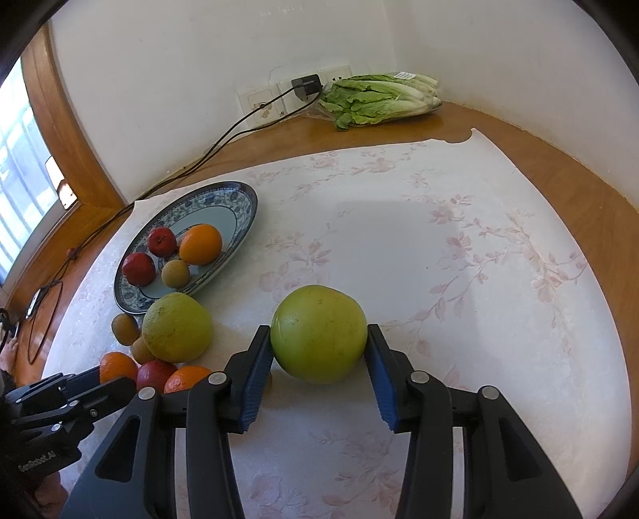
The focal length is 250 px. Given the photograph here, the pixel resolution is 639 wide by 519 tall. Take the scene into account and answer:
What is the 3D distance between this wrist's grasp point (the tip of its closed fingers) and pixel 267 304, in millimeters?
48

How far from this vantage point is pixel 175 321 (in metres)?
0.12

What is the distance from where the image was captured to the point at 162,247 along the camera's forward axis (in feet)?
0.65

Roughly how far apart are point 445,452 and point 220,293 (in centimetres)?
17.1

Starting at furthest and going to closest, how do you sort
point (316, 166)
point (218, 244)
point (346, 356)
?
point (316, 166) > point (218, 244) > point (346, 356)

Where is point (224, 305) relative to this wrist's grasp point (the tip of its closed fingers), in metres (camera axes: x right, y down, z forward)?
(-0.068, -0.011, 0.037)

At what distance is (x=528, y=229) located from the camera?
137 mm

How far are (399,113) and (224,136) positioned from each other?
0.33m

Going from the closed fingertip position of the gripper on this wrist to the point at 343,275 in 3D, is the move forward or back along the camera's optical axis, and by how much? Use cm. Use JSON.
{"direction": "forward", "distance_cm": 3.1}

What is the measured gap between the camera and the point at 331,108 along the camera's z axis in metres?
0.35

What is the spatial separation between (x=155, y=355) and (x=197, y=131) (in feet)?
1.56

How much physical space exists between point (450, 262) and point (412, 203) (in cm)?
6.7

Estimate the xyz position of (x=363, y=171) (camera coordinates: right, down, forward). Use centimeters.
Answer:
(4.6, -10.1, 23.9)

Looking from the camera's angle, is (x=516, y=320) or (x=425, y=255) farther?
(x=425, y=255)

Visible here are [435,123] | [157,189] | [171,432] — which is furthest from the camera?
[157,189]

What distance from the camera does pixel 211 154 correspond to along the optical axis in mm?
437

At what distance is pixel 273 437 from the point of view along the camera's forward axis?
10.3cm

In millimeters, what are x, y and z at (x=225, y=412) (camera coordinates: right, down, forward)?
(-29, 44, 64)

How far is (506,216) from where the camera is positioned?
151 mm

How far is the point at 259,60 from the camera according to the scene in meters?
0.36

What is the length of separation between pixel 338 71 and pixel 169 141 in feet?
1.33

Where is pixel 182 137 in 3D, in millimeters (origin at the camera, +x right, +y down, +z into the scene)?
(-284, -276, 405)

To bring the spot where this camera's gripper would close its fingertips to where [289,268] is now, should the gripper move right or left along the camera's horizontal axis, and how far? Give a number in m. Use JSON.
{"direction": "left", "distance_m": 0.022}

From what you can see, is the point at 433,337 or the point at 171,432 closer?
the point at 171,432

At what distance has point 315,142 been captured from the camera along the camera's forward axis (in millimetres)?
335

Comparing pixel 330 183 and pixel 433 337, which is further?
pixel 330 183

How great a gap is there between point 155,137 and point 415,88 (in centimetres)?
50.2
